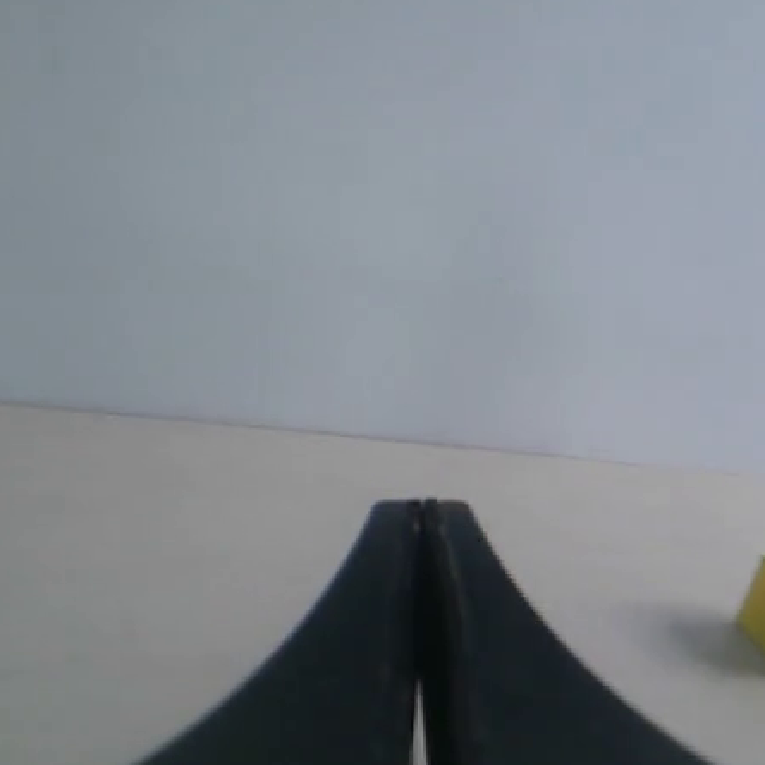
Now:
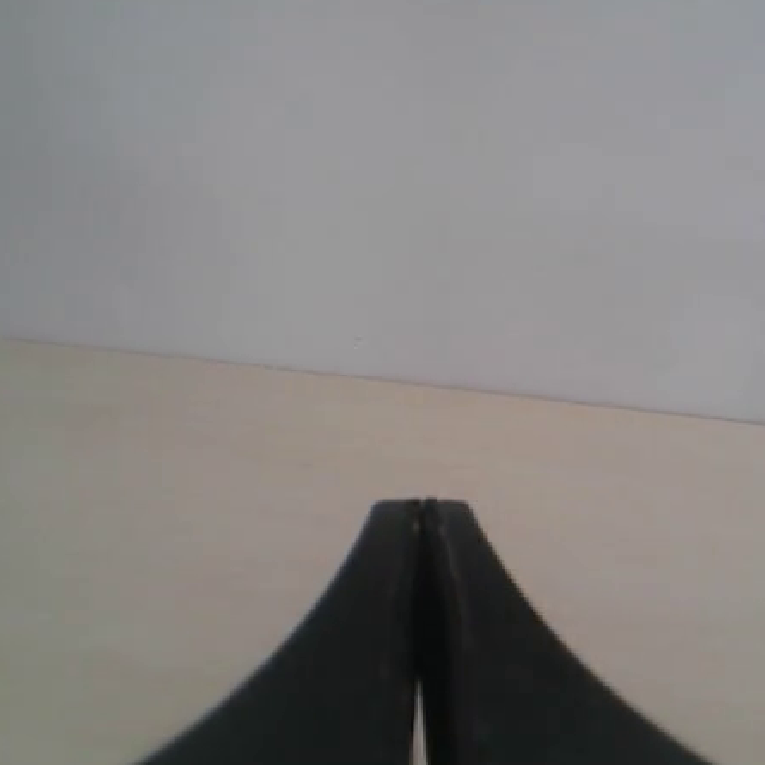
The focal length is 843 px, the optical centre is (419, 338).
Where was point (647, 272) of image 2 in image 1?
[297, 305]
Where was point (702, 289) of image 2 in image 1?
[348, 323]
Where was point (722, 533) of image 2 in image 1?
hidden
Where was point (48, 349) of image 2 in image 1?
out of view
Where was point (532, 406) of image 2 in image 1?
[178, 438]
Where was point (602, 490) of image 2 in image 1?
[244, 526]
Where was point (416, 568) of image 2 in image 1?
on the gripper
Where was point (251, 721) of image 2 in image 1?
on the gripper
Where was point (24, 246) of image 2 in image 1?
out of view
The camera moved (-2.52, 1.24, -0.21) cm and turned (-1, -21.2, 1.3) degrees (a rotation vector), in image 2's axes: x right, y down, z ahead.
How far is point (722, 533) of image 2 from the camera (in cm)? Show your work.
Same point in image 1: hidden, so can't triangulate
Depth ≈ 53.5 cm
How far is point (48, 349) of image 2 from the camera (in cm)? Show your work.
Same point in image 1: out of view, so can't triangulate
Depth ≈ 69.5 cm
